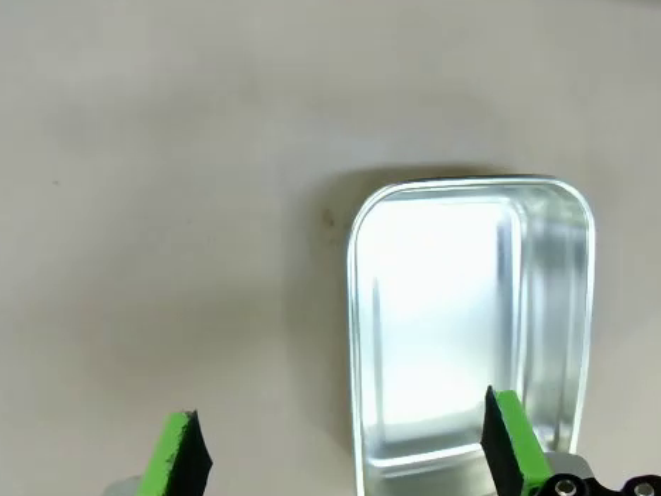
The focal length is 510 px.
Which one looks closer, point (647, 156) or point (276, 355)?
point (276, 355)

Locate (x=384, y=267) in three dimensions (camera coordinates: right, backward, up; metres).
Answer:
(0.030, -0.277, -0.011)

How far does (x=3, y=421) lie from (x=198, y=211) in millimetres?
177

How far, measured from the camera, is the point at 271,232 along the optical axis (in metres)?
0.27

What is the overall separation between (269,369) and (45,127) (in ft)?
0.59

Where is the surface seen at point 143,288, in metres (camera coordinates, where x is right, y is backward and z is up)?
(-0.099, -0.257, -0.021)

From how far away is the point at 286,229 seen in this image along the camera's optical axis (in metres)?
0.27

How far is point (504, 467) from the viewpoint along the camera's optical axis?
11.3 cm

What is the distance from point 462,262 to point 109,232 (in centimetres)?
19.4

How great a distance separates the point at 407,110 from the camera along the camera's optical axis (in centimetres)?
26.9

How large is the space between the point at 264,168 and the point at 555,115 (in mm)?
177

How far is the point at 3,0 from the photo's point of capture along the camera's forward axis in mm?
221

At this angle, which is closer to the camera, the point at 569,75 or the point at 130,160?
the point at 130,160

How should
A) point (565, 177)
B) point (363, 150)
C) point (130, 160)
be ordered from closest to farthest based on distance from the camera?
1. point (130, 160)
2. point (363, 150)
3. point (565, 177)

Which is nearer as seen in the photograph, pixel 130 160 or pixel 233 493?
pixel 130 160

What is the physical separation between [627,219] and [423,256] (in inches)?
6.01

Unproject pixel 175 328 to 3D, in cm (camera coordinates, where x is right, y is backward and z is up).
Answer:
(-8.3, -26.3, -4.3)

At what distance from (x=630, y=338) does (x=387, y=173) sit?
0.709 feet

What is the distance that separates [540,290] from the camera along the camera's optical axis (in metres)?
0.28

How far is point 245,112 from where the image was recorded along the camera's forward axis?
0.26 meters

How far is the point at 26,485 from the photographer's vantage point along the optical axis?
258mm

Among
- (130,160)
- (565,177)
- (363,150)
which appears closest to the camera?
(130,160)

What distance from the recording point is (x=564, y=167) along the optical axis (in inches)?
11.45
